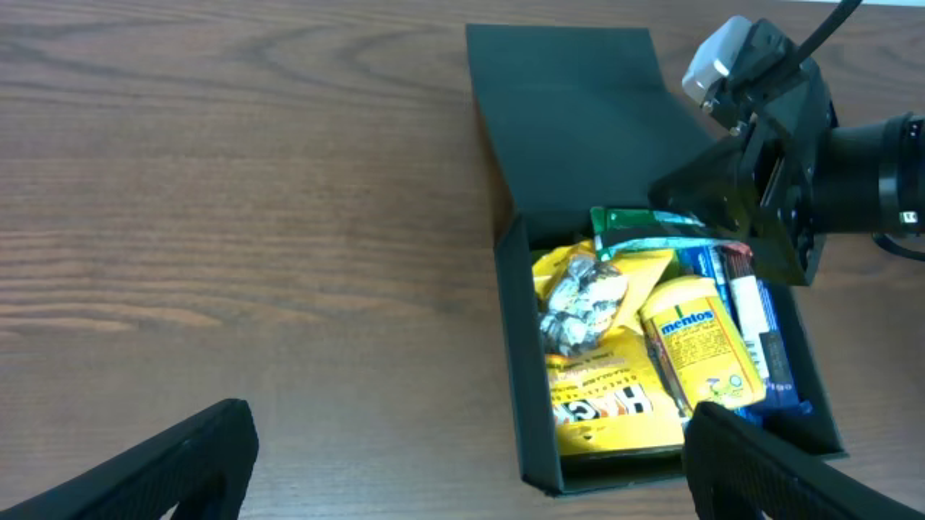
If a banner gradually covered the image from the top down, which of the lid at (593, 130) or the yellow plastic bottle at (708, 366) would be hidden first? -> the lid
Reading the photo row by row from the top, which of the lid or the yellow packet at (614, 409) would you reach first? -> the lid
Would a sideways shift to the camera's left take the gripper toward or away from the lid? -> away from
